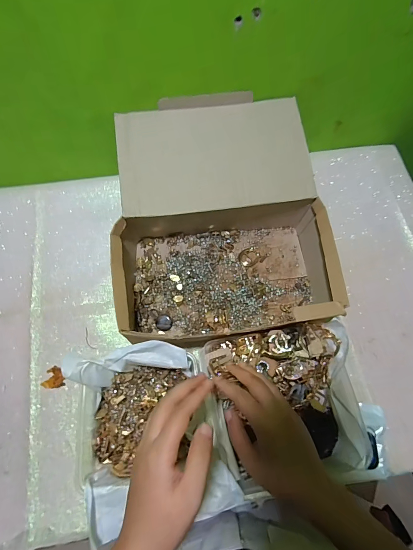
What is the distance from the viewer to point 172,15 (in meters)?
0.44

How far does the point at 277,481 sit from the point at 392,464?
0.28 m

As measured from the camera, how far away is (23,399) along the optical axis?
46.2cm

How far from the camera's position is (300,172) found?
0.49 m

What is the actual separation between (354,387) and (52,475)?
482mm

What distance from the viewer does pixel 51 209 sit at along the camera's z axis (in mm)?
592

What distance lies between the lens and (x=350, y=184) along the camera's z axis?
24.40 inches

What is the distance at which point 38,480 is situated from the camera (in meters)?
0.43

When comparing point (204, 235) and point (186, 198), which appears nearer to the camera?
point (186, 198)

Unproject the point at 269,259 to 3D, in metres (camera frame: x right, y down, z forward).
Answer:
(0.119, -0.029, 0.561)

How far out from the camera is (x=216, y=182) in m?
0.49

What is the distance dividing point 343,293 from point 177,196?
0.29 m

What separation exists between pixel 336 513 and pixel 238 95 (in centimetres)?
56.9

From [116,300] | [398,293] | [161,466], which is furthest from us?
[398,293]

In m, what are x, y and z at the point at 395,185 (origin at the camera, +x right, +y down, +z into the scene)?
(0.387, -0.184, 0.614)

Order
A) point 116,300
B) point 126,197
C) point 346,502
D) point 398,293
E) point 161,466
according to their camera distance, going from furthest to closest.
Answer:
point 398,293 → point 126,197 → point 116,300 → point 346,502 → point 161,466

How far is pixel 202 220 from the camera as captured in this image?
0.52 m

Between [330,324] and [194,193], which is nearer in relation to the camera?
[330,324]

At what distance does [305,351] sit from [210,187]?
0.29 metres

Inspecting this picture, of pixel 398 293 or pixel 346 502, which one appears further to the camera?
pixel 398 293

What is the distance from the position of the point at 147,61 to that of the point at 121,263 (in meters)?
0.32

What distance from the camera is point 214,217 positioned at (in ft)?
1.70

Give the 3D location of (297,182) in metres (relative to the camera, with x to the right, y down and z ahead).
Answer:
(0.148, -0.150, 0.487)
